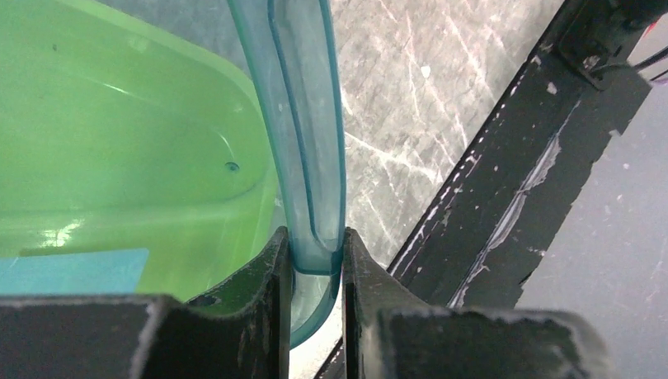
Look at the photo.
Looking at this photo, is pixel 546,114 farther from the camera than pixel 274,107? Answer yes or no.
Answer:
yes
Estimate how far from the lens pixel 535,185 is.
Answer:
333 millimetres
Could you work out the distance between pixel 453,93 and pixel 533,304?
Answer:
209 millimetres
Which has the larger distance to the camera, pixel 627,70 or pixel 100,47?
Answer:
pixel 627,70
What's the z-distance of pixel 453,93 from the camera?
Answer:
325 millimetres
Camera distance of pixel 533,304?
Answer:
327 millimetres
